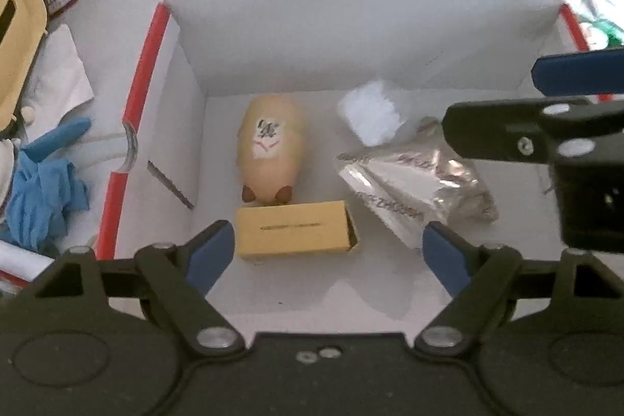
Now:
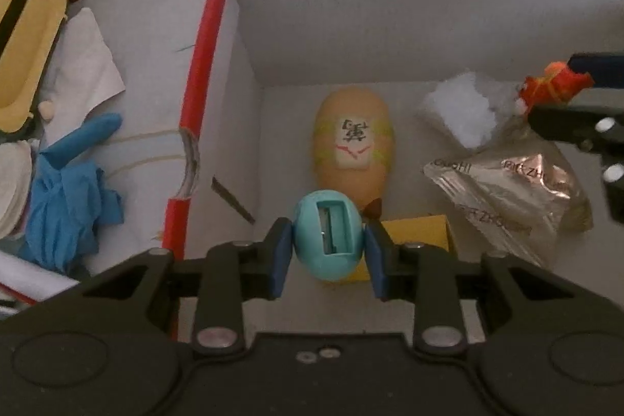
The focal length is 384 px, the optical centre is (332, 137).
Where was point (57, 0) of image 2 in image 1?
[38, 17]
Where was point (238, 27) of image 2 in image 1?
[182, 45]
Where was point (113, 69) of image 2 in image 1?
[85, 79]
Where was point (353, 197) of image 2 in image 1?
[267, 185]
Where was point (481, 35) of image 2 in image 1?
[388, 47]
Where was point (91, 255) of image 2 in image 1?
[61, 237]
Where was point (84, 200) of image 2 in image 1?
[56, 188]
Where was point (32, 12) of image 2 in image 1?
[17, 27]
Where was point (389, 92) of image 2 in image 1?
[311, 100]
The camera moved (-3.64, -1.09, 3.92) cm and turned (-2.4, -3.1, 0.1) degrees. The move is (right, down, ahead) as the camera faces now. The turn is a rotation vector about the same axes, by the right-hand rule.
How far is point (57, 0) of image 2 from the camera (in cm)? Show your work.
Same point in image 1: (38, 17)
Lens distortion: too large to triangulate
Depth by eye ~ 26.9 cm
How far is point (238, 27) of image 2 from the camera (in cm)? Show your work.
Same point in image 1: (182, 45)
Lens distortion: too large to triangulate
Depth by eye ~ 19.9 cm
